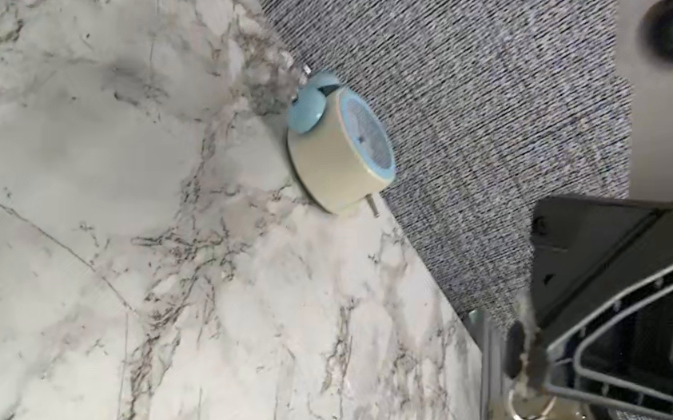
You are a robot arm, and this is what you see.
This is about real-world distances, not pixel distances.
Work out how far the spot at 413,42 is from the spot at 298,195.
22.0 centimetres
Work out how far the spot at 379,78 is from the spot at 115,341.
42.3 centimetres
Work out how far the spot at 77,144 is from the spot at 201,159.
9.2 centimetres
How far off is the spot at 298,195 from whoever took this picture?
42.8 centimetres
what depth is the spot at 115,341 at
23.2 centimetres
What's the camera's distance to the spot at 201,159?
34.1 centimetres
